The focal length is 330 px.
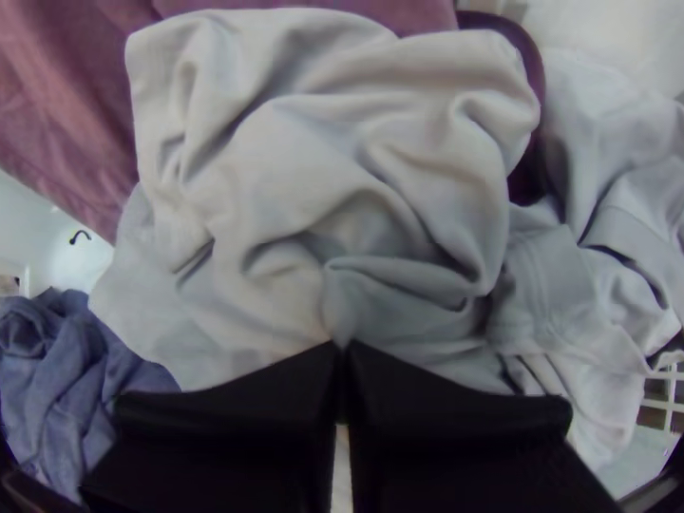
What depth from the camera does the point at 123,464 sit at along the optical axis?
0.03 metres

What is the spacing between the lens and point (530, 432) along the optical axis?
0.04 metres

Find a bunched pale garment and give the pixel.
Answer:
(335, 171)

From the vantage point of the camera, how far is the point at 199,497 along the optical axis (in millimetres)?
30

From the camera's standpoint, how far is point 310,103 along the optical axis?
8.6 centimetres
